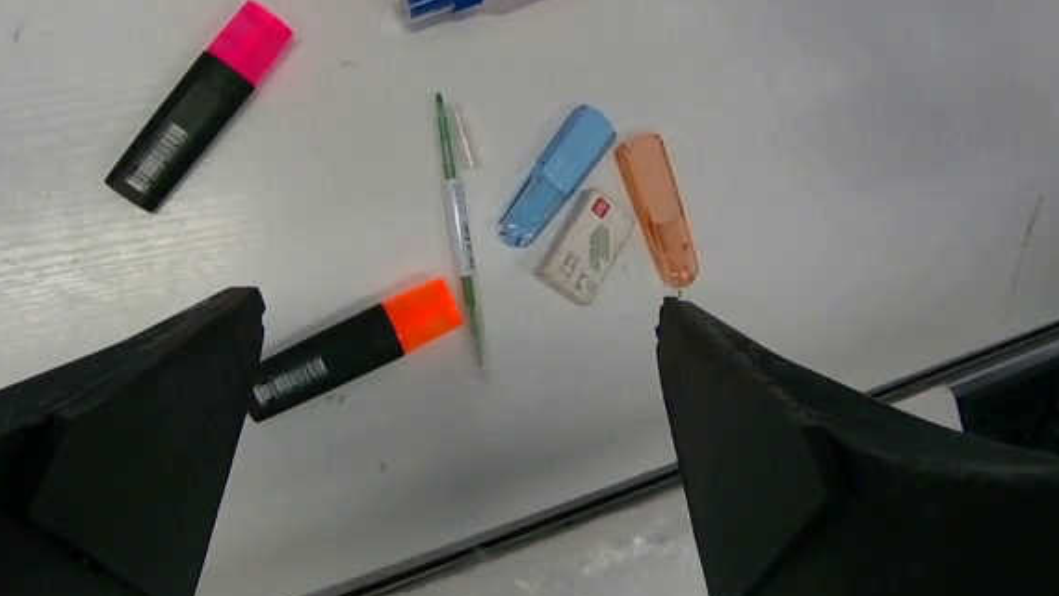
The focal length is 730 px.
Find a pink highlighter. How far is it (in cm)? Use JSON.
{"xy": [199, 106], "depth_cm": 31.8}
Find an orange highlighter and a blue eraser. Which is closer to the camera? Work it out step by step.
Orange highlighter: pixel (355, 349), depth ≈ 32.9 cm
Blue eraser: pixel (554, 173), depth ≈ 37.2 cm
Compare the depths: 32.9 < 37.2
Closer to the camera: orange highlighter
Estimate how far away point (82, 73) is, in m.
0.32
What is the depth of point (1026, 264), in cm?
48.8
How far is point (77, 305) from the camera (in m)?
0.31
